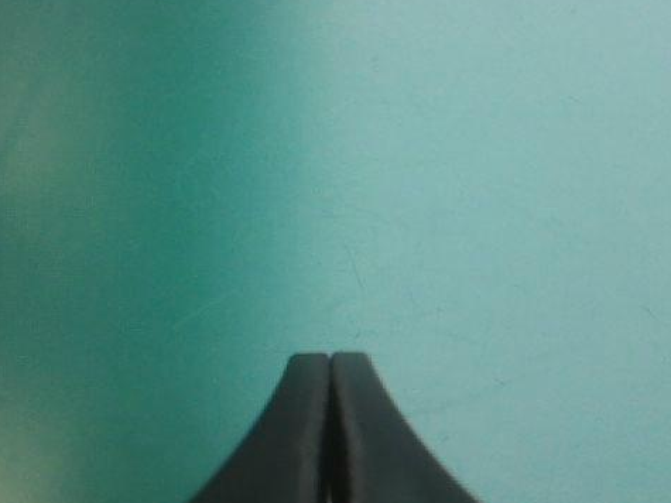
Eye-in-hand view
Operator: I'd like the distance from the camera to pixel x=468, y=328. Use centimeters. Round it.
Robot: ~32 centimeters
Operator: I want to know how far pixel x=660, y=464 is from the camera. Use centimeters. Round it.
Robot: ~31 centimeters
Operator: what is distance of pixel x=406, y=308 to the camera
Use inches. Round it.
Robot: ~13 inches
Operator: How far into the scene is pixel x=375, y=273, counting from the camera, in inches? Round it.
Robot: ~13 inches
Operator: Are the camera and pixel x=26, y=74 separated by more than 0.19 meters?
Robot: yes
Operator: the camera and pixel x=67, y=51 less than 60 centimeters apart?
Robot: yes
